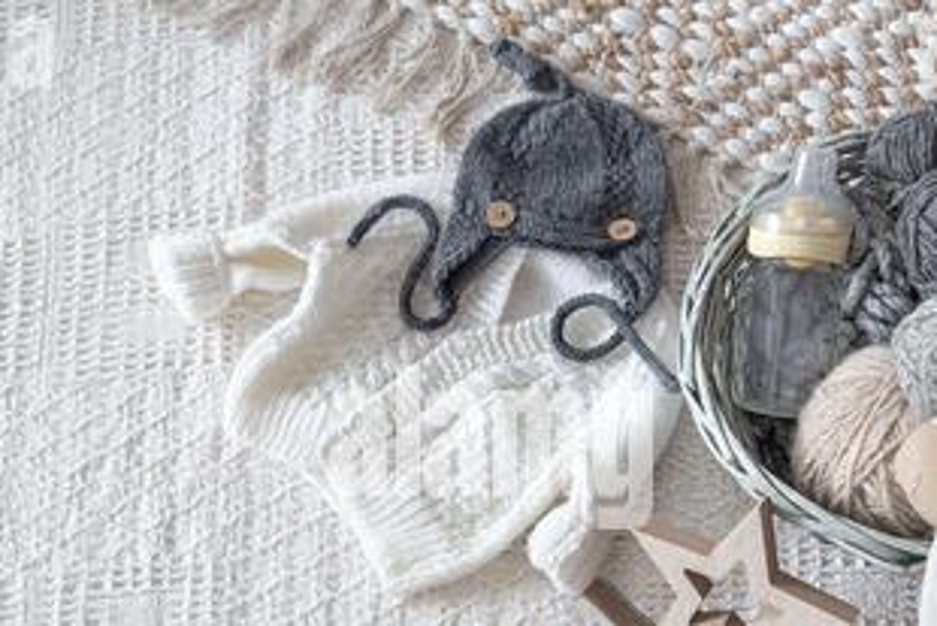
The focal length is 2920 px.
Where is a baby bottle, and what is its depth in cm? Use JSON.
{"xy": [793, 288], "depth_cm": 170.9}
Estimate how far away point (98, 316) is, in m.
1.831
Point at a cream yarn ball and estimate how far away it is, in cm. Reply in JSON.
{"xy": [856, 443], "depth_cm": 162.9}
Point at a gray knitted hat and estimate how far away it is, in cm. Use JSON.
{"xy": [551, 204], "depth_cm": 182.6}
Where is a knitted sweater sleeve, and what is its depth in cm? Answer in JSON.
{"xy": [612, 470], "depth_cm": 175.3}
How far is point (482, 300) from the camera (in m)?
1.824
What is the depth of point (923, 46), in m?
1.866
